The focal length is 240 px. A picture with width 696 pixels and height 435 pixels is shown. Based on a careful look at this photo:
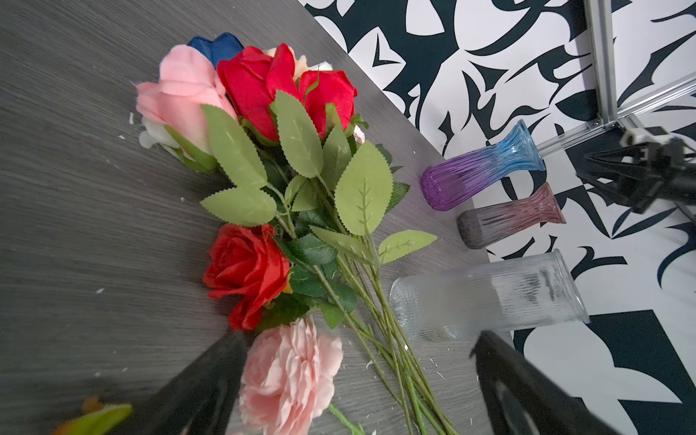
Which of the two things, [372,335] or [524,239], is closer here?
[372,335]

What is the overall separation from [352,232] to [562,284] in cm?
22.5

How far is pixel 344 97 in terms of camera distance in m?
0.20

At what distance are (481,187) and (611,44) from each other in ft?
1.36

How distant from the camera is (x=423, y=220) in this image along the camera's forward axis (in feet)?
1.70

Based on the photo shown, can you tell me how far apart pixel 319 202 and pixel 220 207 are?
79mm

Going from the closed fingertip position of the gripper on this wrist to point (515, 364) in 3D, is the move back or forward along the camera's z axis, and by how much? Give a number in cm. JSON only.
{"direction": "back", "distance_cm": 2.1}

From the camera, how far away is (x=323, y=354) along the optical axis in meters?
0.18

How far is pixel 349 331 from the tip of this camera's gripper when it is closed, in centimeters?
19.3

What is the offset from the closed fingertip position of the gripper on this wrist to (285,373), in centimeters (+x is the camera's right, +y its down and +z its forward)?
(-4.6, 5.0, 6.4)

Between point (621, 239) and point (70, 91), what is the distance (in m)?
1.01

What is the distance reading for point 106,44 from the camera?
19.2 centimetres

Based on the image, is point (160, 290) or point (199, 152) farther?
point (160, 290)

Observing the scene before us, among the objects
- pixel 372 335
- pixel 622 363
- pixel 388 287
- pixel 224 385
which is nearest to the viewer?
pixel 224 385

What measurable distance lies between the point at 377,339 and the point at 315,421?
4.09 inches

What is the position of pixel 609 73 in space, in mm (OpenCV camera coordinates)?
(606, -302, 581)

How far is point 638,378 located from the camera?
54.2 centimetres

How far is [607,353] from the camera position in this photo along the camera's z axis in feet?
1.92

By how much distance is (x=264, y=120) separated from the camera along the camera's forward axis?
6.18 inches

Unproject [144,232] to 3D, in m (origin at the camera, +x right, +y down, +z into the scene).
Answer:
(-0.148, 0.016, 0.169)

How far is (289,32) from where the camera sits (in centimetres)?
38.7

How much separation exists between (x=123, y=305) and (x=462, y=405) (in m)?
0.45

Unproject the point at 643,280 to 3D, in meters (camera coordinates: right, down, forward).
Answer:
(0.689, 0.164, 0.584)

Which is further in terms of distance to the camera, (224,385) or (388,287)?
(388,287)

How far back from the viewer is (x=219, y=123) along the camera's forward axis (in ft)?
0.43

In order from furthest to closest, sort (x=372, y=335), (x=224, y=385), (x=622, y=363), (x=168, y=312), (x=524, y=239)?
(x=524, y=239), (x=622, y=363), (x=372, y=335), (x=168, y=312), (x=224, y=385)

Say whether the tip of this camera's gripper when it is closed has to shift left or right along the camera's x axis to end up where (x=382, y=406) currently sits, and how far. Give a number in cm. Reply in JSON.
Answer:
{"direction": "right", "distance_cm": 2.9}
